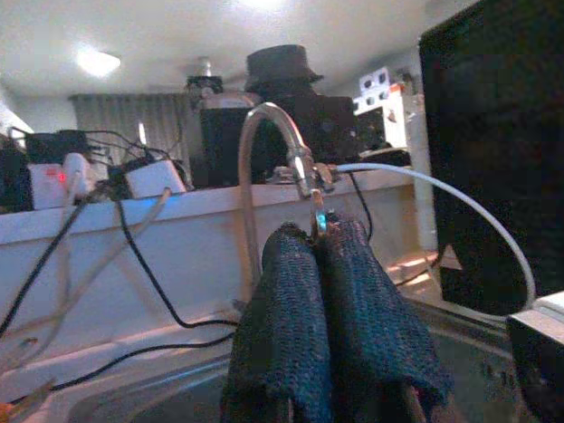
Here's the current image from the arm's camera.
[request] What distance is the spot at pixel x=79, y=349 from the camera at? Use cm. Leave out the unit.
[reply] 47.5
[request] What distance separates the spot at pixel x=145, y=225 from the camera? Use cm. Leave out the unit.
[reply] 48.5
[request] I need to know: is the spot at pixel x=524, y=25 over 31 cm from the camera? True or false?
[reply] true
